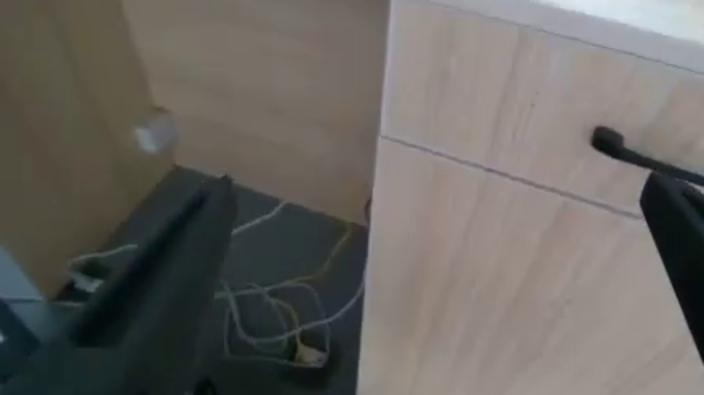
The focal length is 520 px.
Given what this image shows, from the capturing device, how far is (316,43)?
105.6 centimetres

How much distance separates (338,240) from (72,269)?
625mm

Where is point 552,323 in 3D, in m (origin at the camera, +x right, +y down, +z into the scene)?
(0.244, 0.153, 0.612)

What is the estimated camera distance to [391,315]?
0.754 m

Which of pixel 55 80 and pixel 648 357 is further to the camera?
pixel 55 80

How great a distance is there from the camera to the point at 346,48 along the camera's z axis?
3.387 ft

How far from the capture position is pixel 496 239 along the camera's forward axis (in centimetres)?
52.1

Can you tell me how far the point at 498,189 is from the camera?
46.2 centimetres

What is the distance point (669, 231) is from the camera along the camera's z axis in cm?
10.9

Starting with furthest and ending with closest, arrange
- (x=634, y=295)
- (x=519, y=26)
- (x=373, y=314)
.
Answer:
(x=373, y=314)
(x=634, y=295)
(x=519, y=26)

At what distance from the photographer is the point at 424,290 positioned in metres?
0.661

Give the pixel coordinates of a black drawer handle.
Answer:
(684, 171)

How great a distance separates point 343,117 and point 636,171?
0.844 meters

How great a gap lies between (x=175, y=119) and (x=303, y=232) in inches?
18.61

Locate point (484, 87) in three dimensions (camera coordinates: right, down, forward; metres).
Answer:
(0.098, -0.081, 0.382)

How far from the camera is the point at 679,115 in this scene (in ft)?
1.113

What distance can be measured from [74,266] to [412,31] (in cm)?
119.8

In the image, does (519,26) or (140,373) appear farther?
(519,26)
